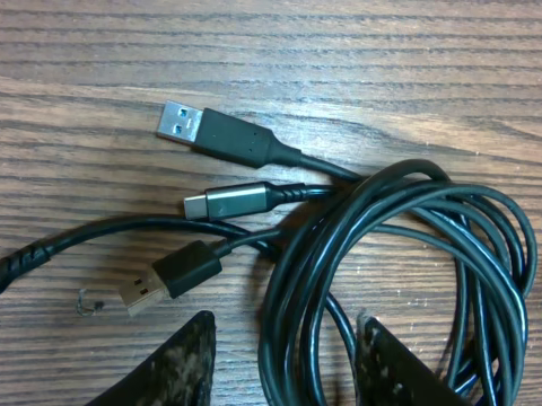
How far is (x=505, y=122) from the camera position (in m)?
0.152

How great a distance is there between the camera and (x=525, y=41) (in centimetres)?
15.3

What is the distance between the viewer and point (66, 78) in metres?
0.124

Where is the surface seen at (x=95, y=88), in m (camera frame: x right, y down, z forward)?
(-0.059, -0.038, 0.126)

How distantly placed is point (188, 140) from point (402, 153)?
0.272 ft

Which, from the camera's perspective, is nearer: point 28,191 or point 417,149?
point 28,191

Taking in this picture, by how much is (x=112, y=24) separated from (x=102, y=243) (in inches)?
2.92

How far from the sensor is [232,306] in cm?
13.5

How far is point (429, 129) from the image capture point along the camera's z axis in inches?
5.76

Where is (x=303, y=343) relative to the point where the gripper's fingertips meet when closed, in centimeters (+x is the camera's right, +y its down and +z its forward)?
(0.7, 1.4, 2.9)

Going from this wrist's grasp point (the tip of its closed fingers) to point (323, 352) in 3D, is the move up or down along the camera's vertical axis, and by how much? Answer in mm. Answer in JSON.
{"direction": "down", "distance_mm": 24}

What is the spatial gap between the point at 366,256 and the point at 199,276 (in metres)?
0.065

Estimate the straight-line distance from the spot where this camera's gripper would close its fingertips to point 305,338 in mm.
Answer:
31

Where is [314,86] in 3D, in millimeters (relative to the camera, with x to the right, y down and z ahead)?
(17, -44, 138)

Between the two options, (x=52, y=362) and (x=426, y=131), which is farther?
(x=426, y=131)

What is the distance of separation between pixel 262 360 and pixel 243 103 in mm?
89

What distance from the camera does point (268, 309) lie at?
11.9 cm

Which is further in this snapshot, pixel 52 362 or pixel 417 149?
pixel 417 149

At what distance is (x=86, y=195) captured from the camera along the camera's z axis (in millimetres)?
126

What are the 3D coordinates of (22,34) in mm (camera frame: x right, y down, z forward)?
(-80, -54, 122)

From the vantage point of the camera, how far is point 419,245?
146mm

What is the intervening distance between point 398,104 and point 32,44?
130 millimetres

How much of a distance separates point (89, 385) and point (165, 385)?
86mm

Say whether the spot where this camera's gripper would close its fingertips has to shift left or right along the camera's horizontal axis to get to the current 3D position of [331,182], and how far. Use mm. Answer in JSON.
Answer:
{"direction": "right", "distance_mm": 19}

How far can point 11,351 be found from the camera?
0.123 m
